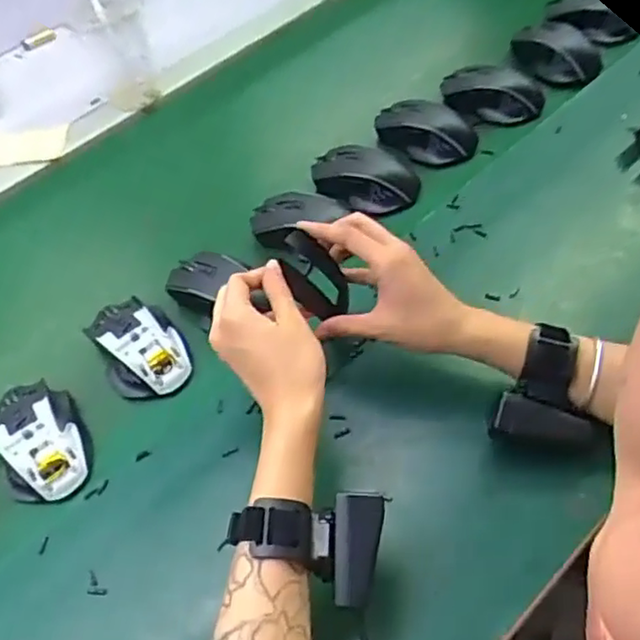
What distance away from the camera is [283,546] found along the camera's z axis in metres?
0.392

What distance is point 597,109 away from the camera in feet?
2.447

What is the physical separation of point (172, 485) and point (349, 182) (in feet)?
1.159

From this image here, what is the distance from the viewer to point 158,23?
43.28 inches

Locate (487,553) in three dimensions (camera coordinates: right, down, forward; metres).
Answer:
(0.122, 0.171, 0.483)

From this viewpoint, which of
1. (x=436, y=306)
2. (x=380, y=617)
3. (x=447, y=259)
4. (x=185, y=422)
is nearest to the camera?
(x=380, y=617)

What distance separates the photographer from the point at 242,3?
3.551 ft

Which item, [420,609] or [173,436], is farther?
[173,436]

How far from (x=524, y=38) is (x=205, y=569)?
0.697 metres

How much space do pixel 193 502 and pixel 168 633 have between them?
0.317ft

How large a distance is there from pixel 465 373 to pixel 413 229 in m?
0.177

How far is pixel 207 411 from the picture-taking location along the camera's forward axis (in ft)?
1.876

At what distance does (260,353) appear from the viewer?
450mm

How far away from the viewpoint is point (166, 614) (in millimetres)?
474

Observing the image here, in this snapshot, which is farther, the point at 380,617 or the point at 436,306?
the point at 436,306

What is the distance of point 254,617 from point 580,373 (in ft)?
0.959

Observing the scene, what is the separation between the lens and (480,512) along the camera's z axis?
495 mm

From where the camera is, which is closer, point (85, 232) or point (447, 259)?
point (447, 259)

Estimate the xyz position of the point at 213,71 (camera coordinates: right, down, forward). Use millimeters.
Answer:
(-153, -358, 951)

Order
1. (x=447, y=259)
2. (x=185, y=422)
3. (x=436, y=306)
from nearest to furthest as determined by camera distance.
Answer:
(x=436, y=306), (x=185, y=422), (x=447, y=259)

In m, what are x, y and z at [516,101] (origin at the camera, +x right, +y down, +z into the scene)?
(0.226, -0.251, 0.759)

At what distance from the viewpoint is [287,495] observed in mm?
408

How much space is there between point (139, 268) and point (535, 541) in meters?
0.694
